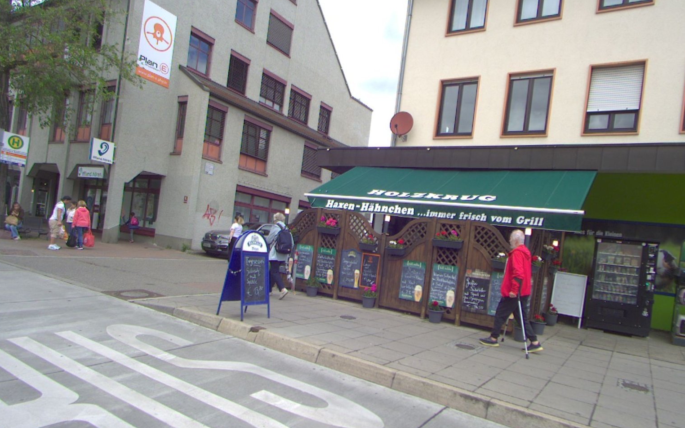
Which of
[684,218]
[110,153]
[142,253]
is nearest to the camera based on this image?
[684,218]

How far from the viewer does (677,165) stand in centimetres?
820

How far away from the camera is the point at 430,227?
8484 mm

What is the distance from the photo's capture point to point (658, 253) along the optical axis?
8.60 m

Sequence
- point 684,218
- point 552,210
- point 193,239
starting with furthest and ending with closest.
point 193,239 > point 684,218 > point 552,210

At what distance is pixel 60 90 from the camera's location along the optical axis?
17.4 metres

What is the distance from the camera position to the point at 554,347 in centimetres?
696

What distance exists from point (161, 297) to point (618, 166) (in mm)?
8989

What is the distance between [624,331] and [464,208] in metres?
4.22

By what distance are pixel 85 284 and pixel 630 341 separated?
10371 mm

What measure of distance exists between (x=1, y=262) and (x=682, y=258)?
1462 centimetres

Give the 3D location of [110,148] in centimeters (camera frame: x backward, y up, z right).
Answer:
(-1790, 243, -909)

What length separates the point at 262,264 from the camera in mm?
6595

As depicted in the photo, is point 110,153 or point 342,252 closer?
point 342,252

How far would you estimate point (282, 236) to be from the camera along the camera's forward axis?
29.3ft

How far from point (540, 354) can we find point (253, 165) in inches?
716

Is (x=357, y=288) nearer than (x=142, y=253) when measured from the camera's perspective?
Yes

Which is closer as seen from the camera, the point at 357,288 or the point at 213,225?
the point at 357,288

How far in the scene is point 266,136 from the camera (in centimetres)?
2333

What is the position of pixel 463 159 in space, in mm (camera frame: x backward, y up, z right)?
(-10507, 1218, 2869)

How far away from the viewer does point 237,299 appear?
6.59 metres

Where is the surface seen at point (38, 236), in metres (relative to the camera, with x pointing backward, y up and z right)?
(-17.47, -0.87, -11.72)

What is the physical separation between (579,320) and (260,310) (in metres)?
7.51
